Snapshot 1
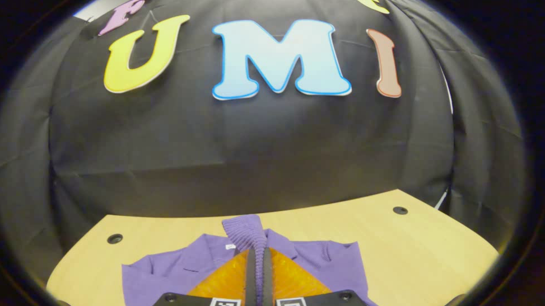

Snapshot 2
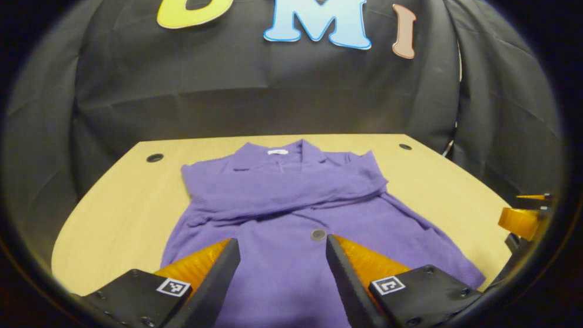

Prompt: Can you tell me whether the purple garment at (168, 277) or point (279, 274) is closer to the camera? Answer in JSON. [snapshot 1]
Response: {"result": "point (279, 274)"}

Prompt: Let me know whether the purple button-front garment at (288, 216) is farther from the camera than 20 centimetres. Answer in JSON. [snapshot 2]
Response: {"result": true}

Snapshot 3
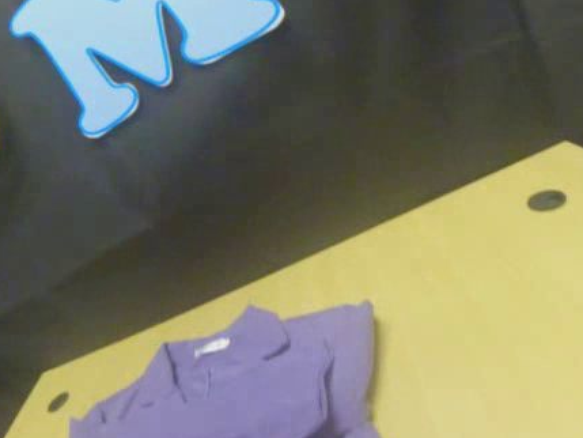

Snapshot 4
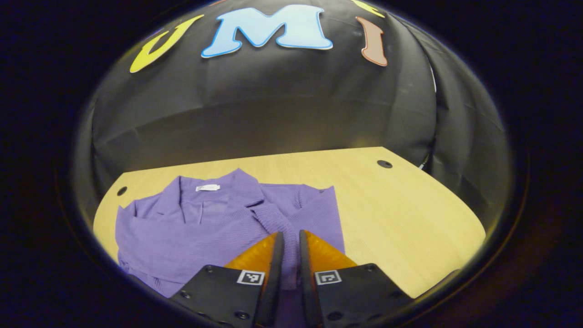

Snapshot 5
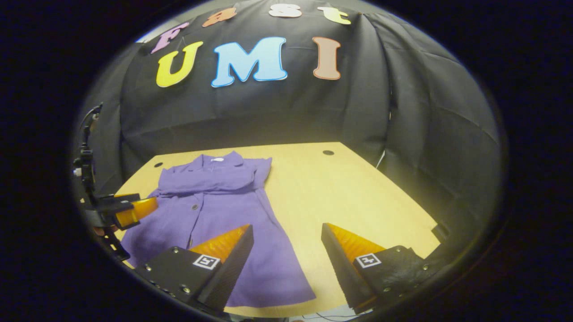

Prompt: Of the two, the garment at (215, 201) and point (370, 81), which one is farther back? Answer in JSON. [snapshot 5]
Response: {"result": "point (370, 81)"}

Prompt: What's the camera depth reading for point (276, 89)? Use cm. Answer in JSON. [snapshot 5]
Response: {"result_cm": 56.6}

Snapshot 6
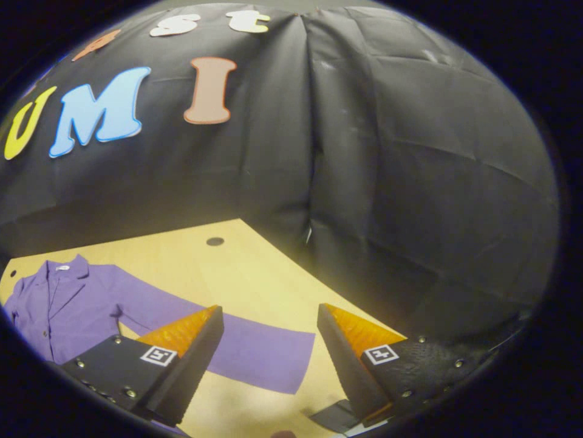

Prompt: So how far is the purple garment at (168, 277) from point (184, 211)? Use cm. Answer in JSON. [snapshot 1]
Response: {"result_cm": 28.4}

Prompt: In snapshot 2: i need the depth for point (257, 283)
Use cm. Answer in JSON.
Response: {"result_cm": 18.8}

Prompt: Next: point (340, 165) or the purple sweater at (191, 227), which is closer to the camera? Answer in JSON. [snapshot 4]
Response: {"result": "purple sweater at (191, 227)"}

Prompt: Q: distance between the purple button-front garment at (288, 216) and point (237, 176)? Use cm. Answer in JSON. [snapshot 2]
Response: {"result_cm": 13.9}

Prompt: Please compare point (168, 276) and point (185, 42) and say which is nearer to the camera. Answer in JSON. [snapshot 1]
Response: {"result": "point (168, 276)"}

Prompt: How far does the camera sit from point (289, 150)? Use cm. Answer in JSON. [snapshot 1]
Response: {"result_cm": 49.8}

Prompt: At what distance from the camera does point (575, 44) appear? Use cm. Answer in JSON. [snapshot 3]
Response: {"result_cm": 50.7}

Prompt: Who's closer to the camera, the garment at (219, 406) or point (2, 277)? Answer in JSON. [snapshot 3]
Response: {"result": "garment at (219, 406)"}

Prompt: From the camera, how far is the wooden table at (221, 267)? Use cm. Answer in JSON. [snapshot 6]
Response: {"result_cm": 40.2}

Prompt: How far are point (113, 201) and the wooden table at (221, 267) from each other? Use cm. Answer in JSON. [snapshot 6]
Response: {"result_cm": 42.0}

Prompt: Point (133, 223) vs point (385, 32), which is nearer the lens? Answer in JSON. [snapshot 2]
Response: {"result": "point (133, 223)"}

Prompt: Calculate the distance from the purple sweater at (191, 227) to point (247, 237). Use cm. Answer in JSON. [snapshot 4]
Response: {"result_cm": 11.9}

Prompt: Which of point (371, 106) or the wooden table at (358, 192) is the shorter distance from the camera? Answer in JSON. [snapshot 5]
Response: {"result": "wooden table at (358, 192)"}

